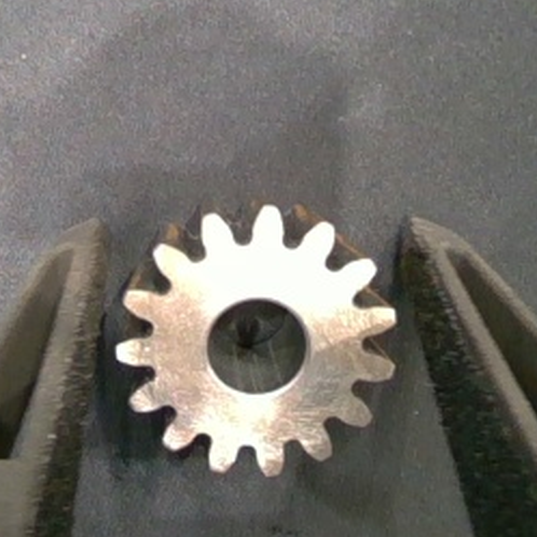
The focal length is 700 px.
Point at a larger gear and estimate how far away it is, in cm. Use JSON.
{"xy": [266, 290], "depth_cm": 9.8}
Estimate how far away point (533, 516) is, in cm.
7.4
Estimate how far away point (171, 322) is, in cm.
9.9
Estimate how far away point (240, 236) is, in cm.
10.0
